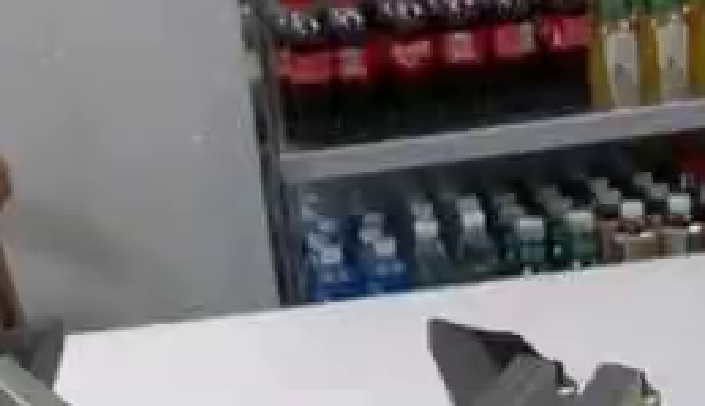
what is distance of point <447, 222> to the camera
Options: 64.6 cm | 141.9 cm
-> 141.9 cm
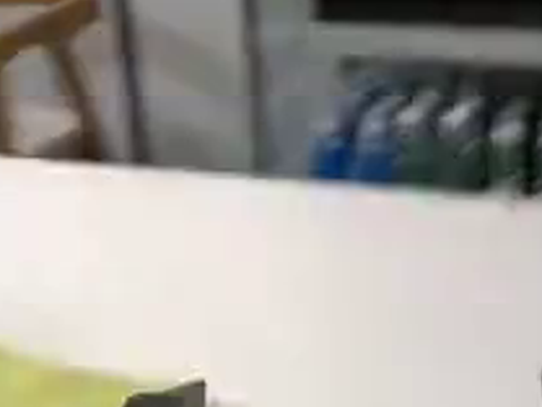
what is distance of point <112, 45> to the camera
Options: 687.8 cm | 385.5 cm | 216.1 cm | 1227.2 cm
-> 216.1 cm
